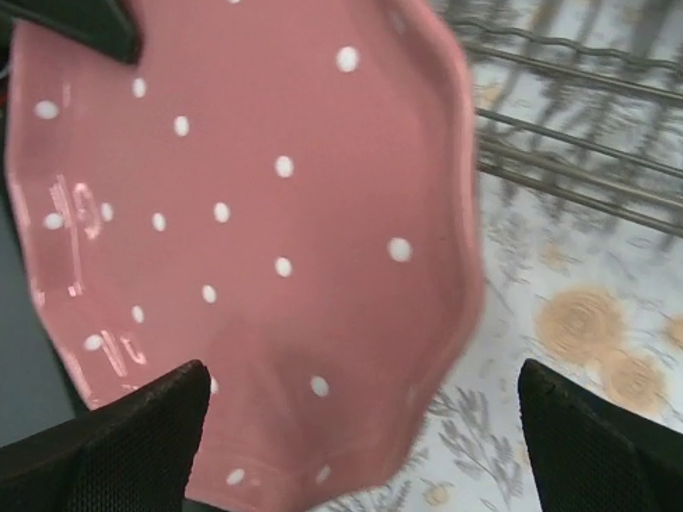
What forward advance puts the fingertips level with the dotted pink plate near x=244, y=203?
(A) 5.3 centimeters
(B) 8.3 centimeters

A

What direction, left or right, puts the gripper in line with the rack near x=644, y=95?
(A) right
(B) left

A

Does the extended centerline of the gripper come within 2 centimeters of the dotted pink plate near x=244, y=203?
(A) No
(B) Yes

A

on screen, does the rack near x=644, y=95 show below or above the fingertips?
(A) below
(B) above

B

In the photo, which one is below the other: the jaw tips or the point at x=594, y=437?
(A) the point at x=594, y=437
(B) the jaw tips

A

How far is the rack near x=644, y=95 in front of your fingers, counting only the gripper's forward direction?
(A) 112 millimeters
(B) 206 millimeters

B

